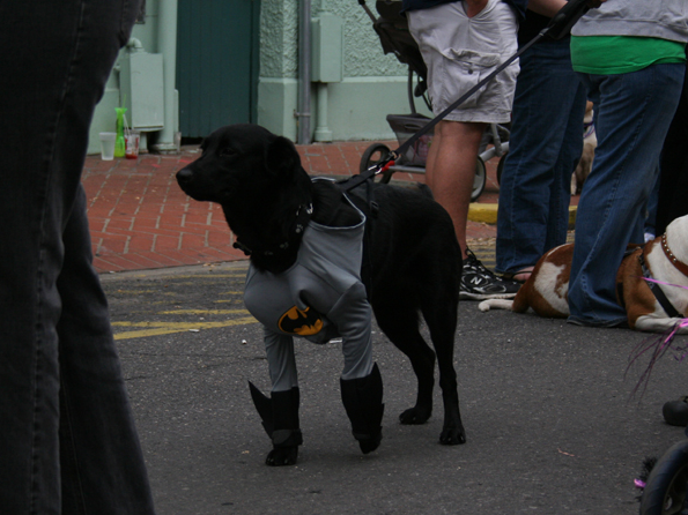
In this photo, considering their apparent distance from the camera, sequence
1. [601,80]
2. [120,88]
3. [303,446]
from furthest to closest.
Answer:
1. [120,88]
2. [601,80]
3. [303,446]

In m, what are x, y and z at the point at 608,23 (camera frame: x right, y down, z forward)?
(1.10, -0.98, 4.67)

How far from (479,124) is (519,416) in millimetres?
2088

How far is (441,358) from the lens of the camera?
3.44 m

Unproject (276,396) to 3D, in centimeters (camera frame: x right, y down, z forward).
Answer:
(-18, 38, 307)

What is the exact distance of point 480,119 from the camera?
5.29 metres

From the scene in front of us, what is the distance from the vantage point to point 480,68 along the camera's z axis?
5255 millimetres

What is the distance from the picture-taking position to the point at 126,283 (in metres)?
6.11

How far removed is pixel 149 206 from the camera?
8330 mm

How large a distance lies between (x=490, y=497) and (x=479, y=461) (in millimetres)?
326

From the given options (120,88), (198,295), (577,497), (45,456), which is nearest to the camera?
(45,456)

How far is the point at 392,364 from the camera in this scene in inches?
170

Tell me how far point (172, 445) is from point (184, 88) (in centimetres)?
848

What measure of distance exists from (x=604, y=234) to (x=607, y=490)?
86.4 inches

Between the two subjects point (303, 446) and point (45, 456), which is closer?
point (45, 456)

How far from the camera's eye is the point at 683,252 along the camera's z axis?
188 inches

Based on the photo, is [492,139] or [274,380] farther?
[492,139]

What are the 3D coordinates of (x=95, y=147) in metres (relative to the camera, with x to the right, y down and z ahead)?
(-2.39, -1.06, 10.71)

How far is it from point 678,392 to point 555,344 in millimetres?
821

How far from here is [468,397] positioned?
3.86m

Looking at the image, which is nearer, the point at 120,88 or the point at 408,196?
the point at 408,196

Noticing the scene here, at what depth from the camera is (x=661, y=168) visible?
629 cm

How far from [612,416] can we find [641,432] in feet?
0.61
